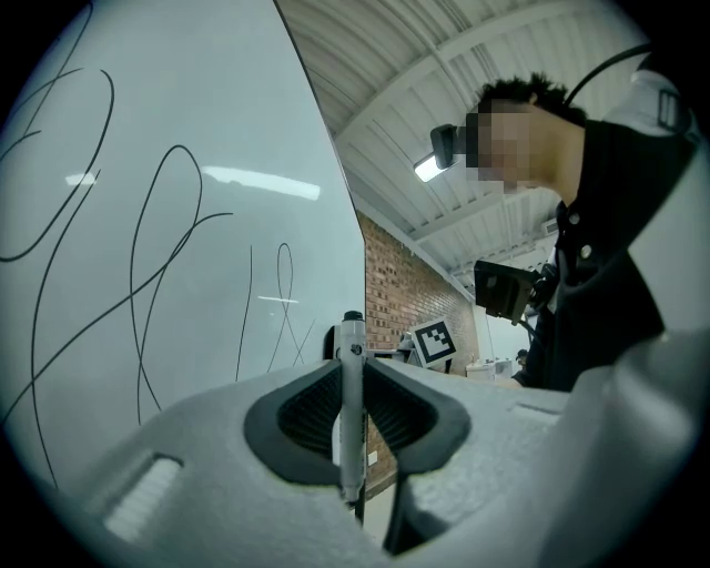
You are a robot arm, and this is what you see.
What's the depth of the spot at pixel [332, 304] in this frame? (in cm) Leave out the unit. 34.6
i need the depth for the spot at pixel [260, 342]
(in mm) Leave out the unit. 142
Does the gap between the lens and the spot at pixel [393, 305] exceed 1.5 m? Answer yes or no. Yes.
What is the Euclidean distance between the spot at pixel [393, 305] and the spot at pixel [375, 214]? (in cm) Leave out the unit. 129.3
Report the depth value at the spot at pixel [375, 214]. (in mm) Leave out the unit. 2269
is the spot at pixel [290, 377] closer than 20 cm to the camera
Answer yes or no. Yes.
